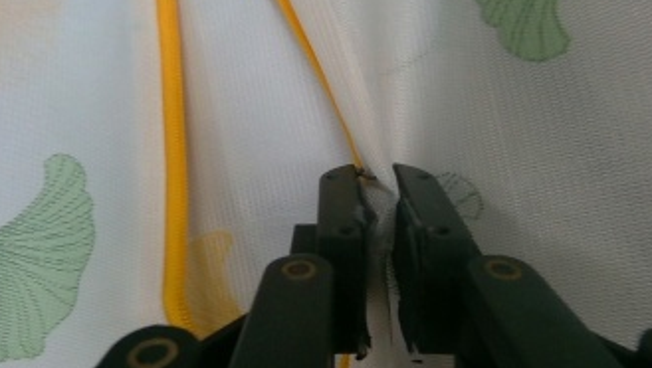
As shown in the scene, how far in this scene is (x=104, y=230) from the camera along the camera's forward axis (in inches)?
4.73

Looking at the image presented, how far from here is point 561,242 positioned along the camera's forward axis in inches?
3.64

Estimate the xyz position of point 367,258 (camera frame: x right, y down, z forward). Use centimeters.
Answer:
(0.8, 1.4, 8.4)

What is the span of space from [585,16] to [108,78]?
0.132 m

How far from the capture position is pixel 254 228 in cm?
10.8

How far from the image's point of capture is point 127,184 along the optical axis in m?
0.121

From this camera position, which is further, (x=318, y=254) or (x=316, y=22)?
(x=316, y=22)

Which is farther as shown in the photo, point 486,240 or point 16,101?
point 16,101

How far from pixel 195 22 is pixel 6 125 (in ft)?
0.217

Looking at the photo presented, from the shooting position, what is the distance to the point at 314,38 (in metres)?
0.104

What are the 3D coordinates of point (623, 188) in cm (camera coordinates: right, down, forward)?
(7.0, 0.1, 9.9)

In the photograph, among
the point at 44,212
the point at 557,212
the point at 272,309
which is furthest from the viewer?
the point at 44,212

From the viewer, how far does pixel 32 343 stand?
119mm

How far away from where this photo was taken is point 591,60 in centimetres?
10.2

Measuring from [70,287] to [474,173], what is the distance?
0.111 m

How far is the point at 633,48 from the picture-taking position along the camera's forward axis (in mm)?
100

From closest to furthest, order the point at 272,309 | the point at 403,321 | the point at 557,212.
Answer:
the point at 272,309, the point at 403,321, the point at 557,212

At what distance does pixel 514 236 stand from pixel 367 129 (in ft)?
0.133

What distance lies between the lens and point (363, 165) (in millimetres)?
97

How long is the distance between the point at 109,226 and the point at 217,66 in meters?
0.054

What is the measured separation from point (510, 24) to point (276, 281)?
0.088 m

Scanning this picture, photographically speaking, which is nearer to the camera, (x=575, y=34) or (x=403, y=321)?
(x=403, y=321)

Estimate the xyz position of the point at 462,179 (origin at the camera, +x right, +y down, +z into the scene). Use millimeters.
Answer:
(31, -1, 95)
